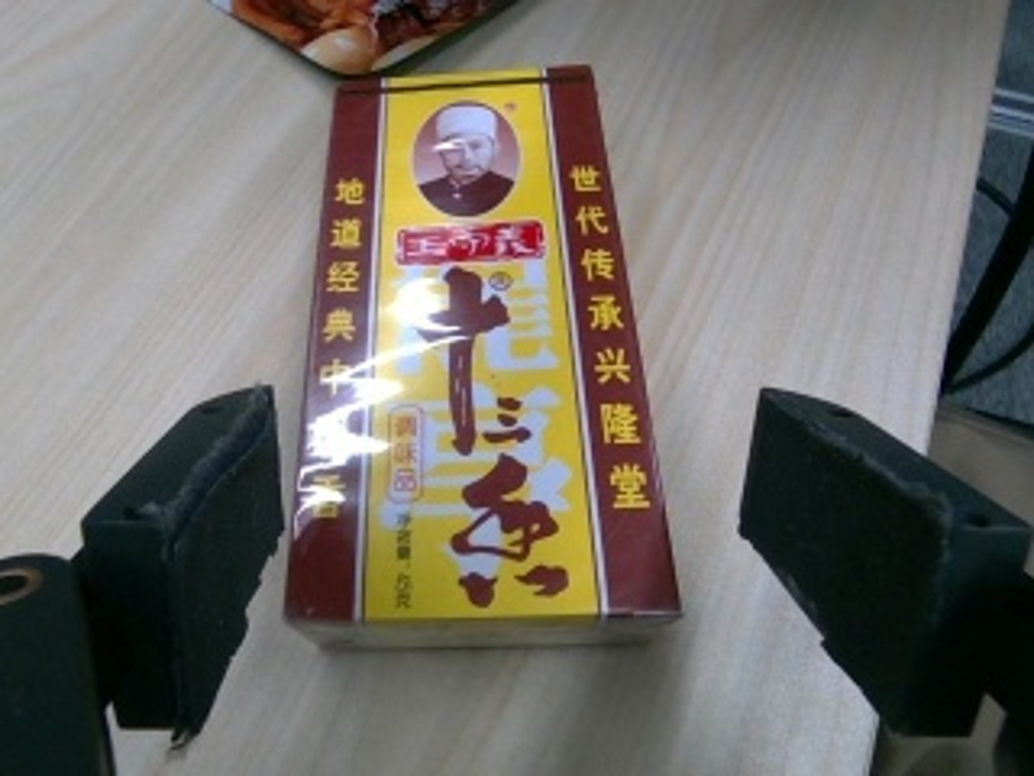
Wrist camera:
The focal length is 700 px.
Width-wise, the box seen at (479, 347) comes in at 6 centimeters.
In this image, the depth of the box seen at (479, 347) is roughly 12 centimeters.
